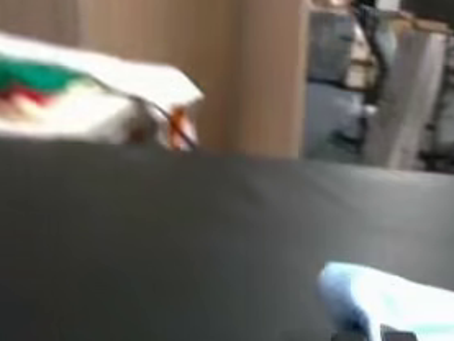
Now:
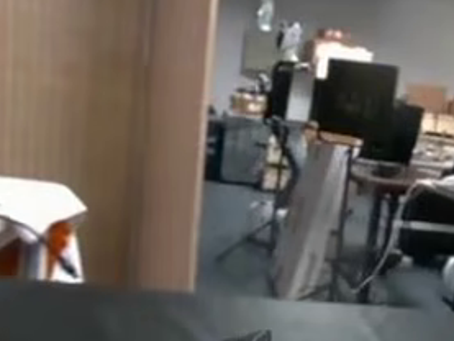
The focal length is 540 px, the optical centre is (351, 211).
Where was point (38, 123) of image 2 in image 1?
[142, 13]
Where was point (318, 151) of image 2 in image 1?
[411, 42]
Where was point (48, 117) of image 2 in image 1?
[151, 6]
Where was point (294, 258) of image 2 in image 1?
[385, 153]
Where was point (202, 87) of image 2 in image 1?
out of view
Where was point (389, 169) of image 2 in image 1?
out of view
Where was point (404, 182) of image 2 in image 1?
out of view
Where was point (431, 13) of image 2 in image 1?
out of view
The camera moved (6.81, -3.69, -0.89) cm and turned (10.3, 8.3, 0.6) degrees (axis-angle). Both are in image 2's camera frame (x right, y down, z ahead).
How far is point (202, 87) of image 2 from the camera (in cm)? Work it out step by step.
Same point in image 1: out of view, so can't triangulate
Depth ≈ 139.6 cm
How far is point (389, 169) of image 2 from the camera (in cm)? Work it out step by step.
Same point in image 1: out of view, so can't triangulate
Depth ≈ 265.8 cm
